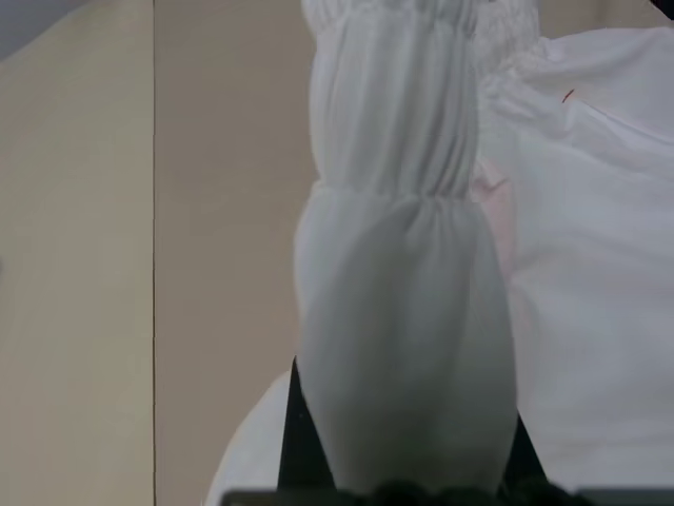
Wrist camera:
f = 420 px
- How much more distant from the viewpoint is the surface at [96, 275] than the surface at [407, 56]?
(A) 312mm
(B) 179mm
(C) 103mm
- (A)
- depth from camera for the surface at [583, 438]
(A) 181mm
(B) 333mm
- (A)
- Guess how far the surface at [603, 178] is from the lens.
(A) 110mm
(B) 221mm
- (B)
